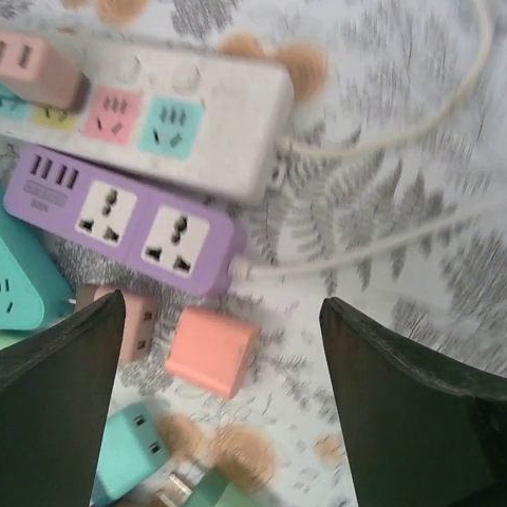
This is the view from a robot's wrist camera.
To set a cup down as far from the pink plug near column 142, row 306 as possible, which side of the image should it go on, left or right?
Right.

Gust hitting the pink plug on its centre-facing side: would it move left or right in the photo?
Left.

